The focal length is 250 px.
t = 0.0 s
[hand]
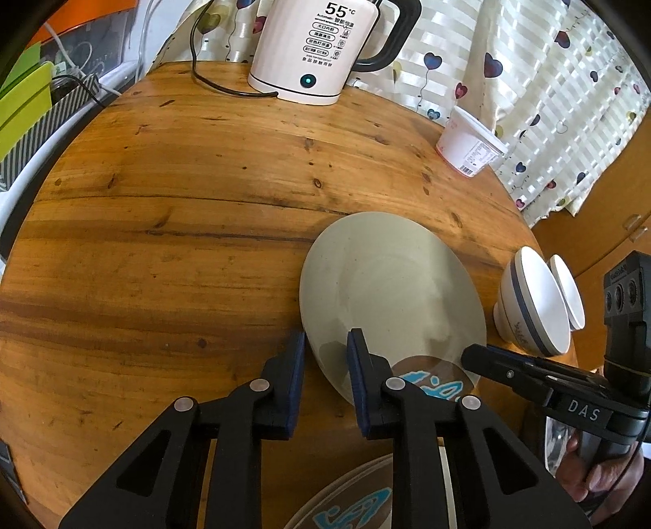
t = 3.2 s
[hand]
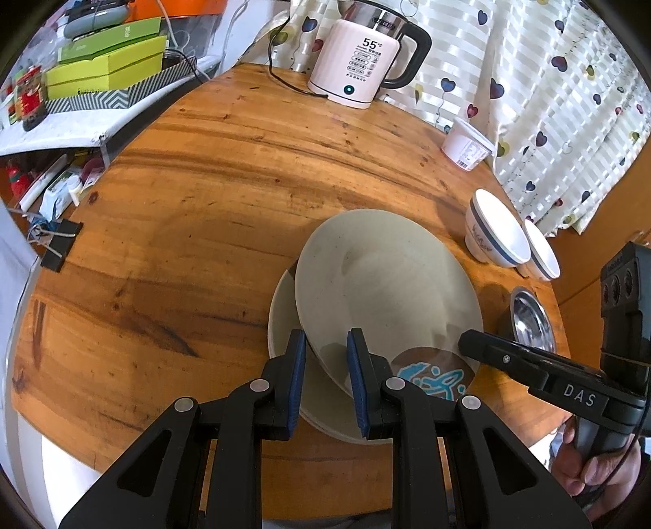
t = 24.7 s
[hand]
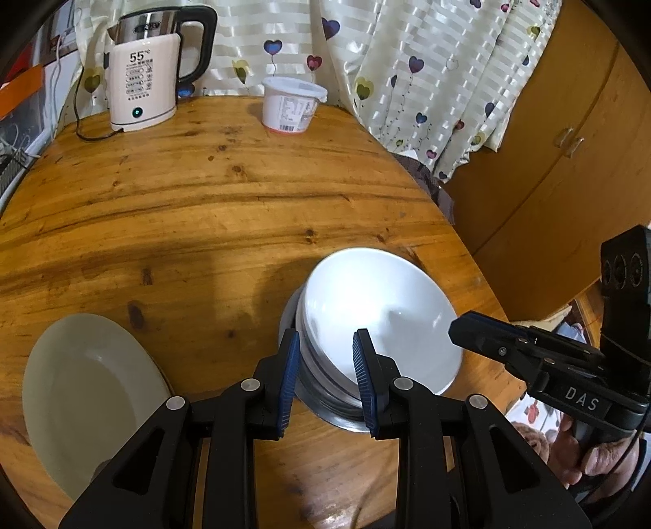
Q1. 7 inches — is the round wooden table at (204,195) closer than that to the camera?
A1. Nope.

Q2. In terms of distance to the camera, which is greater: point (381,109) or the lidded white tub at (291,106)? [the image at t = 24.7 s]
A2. Point (381,109).

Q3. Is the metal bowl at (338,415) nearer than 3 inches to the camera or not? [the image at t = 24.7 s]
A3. Nope.

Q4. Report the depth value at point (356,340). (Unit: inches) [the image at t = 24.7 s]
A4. 4.3 inches.

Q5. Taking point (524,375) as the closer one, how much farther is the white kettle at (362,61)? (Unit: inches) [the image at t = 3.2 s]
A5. 9.3 inches.

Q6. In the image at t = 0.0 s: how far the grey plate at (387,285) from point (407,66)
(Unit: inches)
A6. 21.2 inches.

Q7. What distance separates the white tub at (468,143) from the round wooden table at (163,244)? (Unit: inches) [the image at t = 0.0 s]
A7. 16.2 inches.

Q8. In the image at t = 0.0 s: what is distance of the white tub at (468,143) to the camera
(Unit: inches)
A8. 11.9 inches.

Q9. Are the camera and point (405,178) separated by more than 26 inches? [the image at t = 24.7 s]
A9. Nope.

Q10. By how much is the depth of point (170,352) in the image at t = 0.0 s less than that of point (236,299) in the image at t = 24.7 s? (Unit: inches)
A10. 3.8 inches.

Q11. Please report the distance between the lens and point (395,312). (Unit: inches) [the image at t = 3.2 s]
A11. 6.5 inches.

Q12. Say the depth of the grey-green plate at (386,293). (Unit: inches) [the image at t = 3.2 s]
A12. 6.7 inches.

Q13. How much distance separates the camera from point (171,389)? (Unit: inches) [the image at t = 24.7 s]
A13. 5.4 inches.

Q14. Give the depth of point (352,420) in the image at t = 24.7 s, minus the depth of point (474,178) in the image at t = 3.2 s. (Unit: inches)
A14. -13.2 inches.

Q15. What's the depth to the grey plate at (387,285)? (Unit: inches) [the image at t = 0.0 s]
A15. 6.5 inches.

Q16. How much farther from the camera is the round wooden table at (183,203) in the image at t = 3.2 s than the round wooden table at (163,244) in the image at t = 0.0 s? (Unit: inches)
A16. 2.1 inches.

